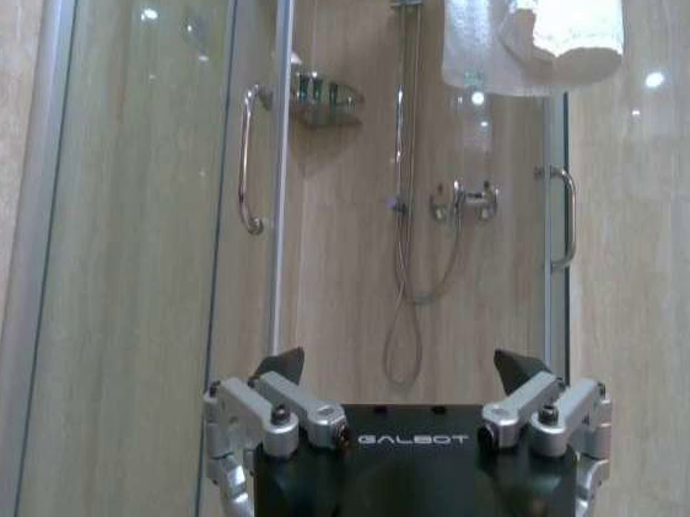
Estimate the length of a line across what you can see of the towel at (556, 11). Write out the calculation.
Real size ~ 22.6 cm
Edges: (445, 11), (621, 11)
Size in the image = 621 - 445 = 176 px
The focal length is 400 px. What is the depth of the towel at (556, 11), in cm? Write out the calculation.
Distance from the camera = focal length * real size / size in the image = 400 * 22.6 / 176 = 51.4 cm
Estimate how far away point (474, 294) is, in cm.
112.9
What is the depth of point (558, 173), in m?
0.73
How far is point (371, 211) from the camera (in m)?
1.27
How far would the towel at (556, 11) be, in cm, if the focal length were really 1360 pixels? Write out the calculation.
Distance from the camera = focal length * real size / size in the image = 1360 * 22.6 / 176 = 174.6 cm
